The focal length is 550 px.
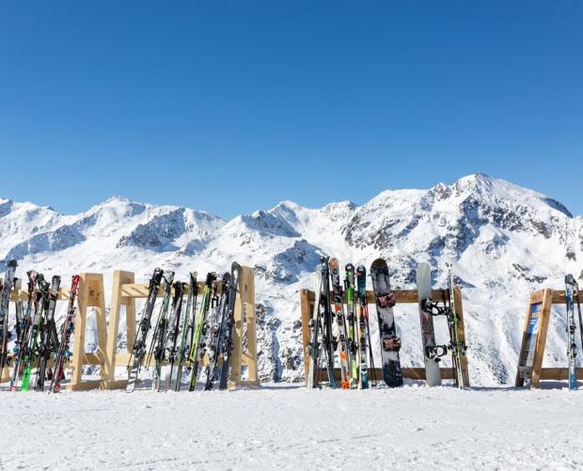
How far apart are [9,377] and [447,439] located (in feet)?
36.8

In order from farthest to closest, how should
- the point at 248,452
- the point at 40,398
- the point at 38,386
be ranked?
1. the point at 38,386
2. the point at 40,398
3. the point at 248,452

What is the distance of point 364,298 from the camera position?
10109 mm

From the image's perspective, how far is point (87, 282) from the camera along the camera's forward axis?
11.4 metres

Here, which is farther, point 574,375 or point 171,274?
point 171,274

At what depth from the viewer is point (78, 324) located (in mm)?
11117

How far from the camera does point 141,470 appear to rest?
13.5ft

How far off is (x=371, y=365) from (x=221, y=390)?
2749 millimetres

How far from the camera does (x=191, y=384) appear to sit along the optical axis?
396 inches

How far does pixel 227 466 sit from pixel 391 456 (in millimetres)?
1349

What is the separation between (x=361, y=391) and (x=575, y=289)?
4482mm

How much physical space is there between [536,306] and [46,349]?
31.6 ft

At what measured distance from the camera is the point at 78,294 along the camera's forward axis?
11.2 m

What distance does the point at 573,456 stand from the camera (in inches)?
174

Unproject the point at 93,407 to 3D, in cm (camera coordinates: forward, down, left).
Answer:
(756, 236, 272)

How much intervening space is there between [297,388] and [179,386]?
2169mm

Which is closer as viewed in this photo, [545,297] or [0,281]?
[545,297]

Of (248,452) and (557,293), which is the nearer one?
(248,452)

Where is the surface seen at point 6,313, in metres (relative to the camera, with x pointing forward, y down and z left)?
(12.15, 1.72, 6.30)

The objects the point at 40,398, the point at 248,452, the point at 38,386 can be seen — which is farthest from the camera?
the point at 38,386

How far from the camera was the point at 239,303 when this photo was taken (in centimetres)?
1070

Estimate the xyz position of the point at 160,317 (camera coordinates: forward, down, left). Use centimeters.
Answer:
(1123, 167, 268)

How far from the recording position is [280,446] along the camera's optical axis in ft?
16.0
